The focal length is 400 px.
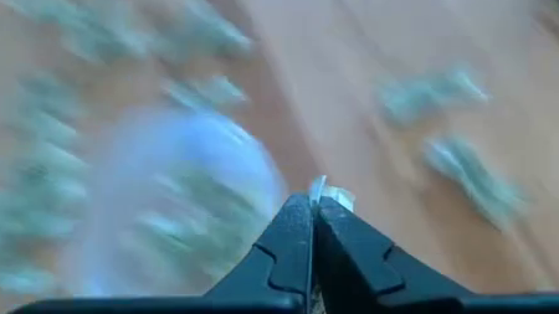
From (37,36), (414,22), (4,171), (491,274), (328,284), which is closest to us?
(328,284)

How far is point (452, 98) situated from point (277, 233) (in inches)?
8.76

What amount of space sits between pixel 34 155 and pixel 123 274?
0.130 m

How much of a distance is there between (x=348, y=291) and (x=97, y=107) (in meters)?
0.307

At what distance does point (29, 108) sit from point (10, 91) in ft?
0.114

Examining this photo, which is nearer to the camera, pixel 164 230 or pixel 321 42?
pixel 164 230

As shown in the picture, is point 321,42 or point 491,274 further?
point 321,42

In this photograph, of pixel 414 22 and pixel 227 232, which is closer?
pixel 227 232

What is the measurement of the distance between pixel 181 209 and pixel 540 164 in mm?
229

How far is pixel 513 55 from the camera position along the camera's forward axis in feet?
0.873

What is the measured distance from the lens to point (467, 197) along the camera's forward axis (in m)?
0.243

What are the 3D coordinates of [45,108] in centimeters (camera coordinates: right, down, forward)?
(-19.8, -4.1, 33.6)

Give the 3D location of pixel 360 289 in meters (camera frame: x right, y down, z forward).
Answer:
(0.013, 0.021, 0.066)

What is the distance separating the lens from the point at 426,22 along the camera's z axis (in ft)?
0.945

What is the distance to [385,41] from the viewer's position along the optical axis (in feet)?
0.952

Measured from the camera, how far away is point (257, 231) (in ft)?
0.853

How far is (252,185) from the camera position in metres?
0.274

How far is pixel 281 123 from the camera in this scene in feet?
0.938

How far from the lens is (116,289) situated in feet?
0.885

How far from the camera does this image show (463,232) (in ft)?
0.776

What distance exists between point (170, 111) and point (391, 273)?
10.60 inches

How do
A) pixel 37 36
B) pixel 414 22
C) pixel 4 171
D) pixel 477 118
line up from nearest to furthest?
pixel 477 118
pixel 414 22
pixel 4 171
pixel 37 36

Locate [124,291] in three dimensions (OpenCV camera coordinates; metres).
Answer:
(-0.102, 0.089, 0.268)
